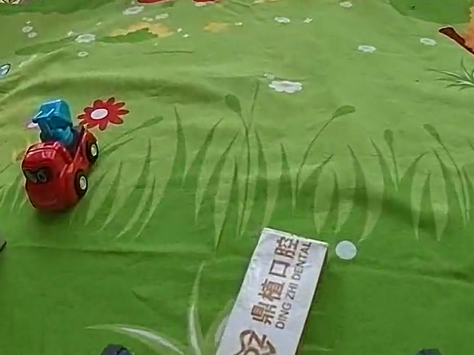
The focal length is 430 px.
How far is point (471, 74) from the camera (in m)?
0.261
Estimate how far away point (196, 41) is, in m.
0.303
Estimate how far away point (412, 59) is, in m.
0.273
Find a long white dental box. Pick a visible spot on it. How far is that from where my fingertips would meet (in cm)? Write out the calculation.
Where the fingertips would meet: pixel (277, 353), depth ≈ 12.9 cm
Long white dental box: pixel (268, 328), depth ≈ 16.3 cm
Ahead = object depth − fingertip depth = 16.3 − 12.9 = 3.4 cm
Right of the fingertips ≈ -0.3 cm
Down from the fingertips ≈ -0.1 cm
Total distance = √(ahead² + right² + down²) = √(3.4² + (-0.3)² + (-0.1)²) = 3.4 cm
